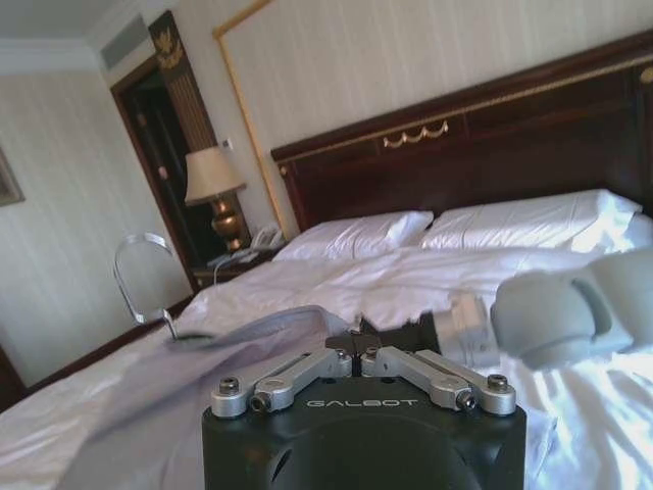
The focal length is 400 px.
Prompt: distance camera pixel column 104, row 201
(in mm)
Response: ~3496 mm.

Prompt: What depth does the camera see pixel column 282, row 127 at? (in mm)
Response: ~2552 mm.

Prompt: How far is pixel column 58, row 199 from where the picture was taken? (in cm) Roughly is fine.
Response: ~323 cm.

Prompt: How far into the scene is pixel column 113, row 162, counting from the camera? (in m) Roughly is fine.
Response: ~3.57 m.

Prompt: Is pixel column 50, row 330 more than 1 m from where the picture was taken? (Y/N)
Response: Y.

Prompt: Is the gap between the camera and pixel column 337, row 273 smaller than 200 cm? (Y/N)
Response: Y.

